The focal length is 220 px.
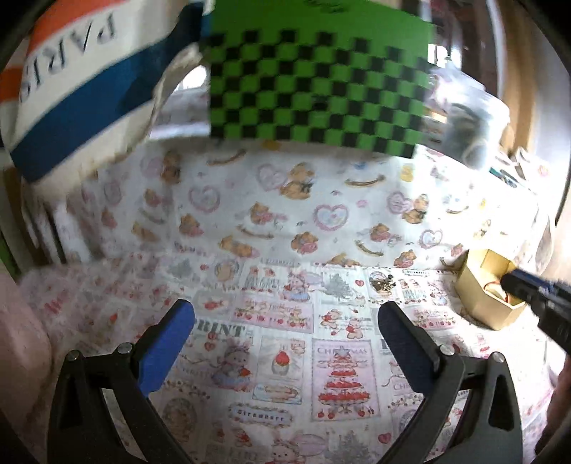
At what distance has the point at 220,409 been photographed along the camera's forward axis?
0.113 metres

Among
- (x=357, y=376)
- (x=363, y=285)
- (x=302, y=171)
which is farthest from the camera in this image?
(x=363, y=285)

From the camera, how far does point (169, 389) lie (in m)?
0.120

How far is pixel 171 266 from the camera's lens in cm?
23.3

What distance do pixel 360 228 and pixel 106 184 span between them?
0.309 m

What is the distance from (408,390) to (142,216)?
13.17 inches

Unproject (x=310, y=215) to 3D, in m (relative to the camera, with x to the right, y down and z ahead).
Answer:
(0.027, -0.023, 0.221)

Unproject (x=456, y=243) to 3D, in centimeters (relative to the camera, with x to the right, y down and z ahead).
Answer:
(23.0, 0.7, 22.7)

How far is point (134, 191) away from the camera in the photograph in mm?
211

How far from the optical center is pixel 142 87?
5.70 inches

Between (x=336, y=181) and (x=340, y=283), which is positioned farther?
(x=340, y=283)

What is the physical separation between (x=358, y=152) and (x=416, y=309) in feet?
0.568

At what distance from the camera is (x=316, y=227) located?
229 millimetres

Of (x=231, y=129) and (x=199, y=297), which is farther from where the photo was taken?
(x=199, y=297)

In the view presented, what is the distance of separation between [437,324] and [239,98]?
0.924ft

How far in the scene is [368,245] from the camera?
0.786ft

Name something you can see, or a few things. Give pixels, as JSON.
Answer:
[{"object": "gold box", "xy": [478, 296]}]

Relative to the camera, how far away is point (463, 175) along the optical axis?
0.574ft
